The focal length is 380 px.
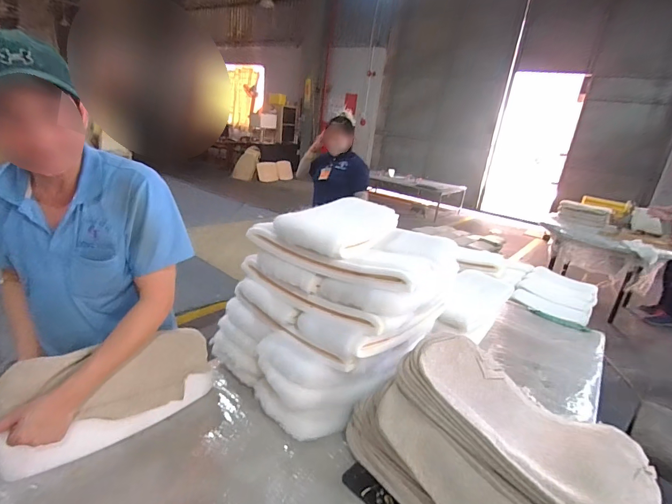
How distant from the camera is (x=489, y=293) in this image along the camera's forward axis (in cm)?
152.2

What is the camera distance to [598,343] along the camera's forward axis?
1.674m

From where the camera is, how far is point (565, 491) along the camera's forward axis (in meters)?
0.615

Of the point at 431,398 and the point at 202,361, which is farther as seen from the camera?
the point at 202,361

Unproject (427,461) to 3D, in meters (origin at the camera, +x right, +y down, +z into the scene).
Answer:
(0.175, 0.406, 0.737)

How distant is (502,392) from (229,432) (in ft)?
2.215

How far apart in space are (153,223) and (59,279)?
24.4 cm

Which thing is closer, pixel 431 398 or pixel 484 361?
pixel 431 398

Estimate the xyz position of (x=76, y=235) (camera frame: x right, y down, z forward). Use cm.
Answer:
(-56.7, -3.5, 80.8)

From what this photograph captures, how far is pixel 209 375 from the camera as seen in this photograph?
1062 mm

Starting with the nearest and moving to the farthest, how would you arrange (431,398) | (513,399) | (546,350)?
(431,398) < (513,399) < (546,350)

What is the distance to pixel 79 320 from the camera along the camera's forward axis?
0.854 metres

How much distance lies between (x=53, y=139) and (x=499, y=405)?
40.51 inches

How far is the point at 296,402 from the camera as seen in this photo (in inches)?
35.28

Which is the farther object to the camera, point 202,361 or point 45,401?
point 202,361

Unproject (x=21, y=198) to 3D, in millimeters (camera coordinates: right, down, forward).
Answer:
(-671, -114, 785)

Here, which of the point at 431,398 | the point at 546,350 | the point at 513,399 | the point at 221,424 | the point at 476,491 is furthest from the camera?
the point at 546,350

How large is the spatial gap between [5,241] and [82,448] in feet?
1.627

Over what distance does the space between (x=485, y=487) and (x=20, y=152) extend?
1020 millimetres

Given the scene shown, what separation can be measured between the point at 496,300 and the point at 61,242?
143.9 centimetres

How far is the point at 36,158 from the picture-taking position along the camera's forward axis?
66.1 cm

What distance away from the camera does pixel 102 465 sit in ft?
2.688

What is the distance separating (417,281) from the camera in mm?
852
